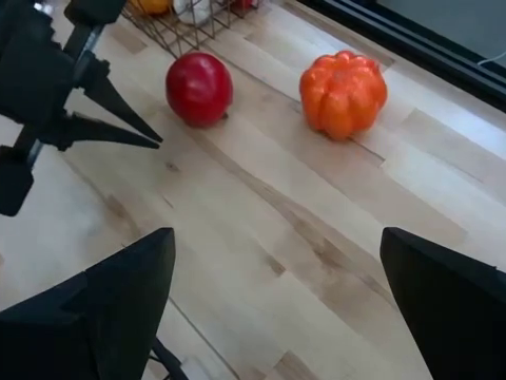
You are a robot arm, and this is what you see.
If the orange pumpkin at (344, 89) were moved to the other side of the red tomato at (198, 83), which way would it travel in the picture, right or left?
left
With only rightward moves allowed in the camera's view, which of the red tomato at (198, 83) or the orange pumpkin should be moved to close the gap between them?
the red tomato
